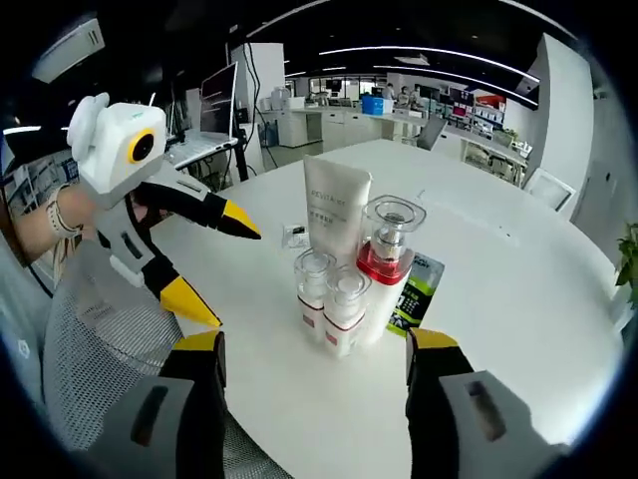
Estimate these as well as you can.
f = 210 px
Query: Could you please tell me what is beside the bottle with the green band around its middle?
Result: The pump bottle's band is actually red, and two small clear-capped bottles stand beside it.
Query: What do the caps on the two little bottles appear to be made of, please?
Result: They appear to be made of clear plastic.
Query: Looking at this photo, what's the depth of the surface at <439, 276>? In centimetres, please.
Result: Approximately 28.3 cm
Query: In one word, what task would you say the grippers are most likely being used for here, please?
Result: Grasping
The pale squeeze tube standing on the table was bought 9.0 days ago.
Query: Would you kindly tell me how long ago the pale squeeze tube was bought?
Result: 9.0 days ago
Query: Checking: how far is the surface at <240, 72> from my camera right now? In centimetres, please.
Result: Approximately 296.3 cm
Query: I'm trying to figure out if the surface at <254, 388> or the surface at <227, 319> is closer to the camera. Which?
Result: The surface at <254, 388>
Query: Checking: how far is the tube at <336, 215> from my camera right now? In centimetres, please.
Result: Approximately 15.6 cm
